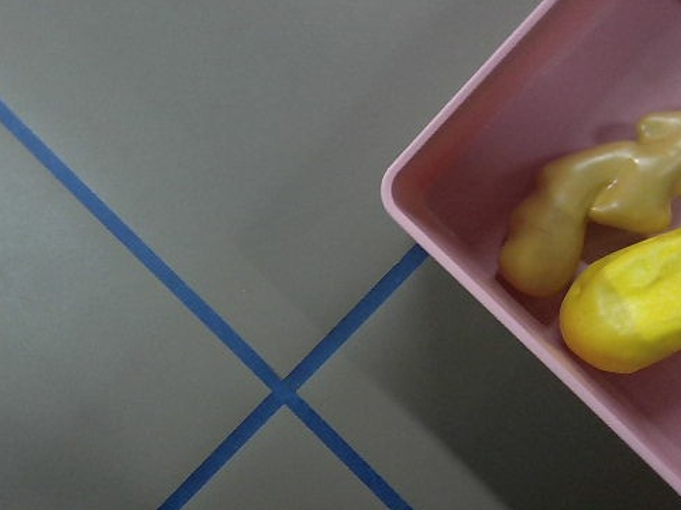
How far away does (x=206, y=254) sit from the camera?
14.82 inches

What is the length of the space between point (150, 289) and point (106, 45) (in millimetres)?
144

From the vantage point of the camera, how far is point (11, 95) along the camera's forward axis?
15.32 inches

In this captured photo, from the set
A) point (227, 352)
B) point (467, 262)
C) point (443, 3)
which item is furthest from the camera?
point (227, 352)

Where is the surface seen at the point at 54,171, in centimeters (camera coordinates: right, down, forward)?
(-17.1, -5.0, 38.8)

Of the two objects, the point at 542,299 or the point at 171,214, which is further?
the point at 171,214

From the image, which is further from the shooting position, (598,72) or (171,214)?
(171,214)

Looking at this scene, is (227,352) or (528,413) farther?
(227,352)

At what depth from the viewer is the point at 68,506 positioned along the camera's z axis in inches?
15.71

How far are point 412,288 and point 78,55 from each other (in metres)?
0.236

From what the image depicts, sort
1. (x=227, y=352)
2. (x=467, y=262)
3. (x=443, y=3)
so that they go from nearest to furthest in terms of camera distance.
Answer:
(x=467, y=262) → (x=443, y=3) → (x=227, y=352)

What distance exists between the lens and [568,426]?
35.0cm

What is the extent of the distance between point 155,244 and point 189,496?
15.1 centimetres

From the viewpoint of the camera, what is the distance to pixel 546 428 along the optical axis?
35.2 centimetres

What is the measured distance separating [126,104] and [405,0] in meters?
0.168

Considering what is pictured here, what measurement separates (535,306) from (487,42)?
13.9cm

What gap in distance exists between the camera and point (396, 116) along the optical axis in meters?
0.355

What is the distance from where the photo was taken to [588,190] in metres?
0.314

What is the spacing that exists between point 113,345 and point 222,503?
11.3cm

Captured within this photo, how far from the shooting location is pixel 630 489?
34.7 cm

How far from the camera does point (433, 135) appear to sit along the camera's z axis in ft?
0.852

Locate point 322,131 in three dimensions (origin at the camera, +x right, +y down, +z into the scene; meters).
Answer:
(-0.010, -0.068, 0.362)

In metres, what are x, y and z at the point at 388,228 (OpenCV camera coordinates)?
(0.026, -0.014, 0.359)
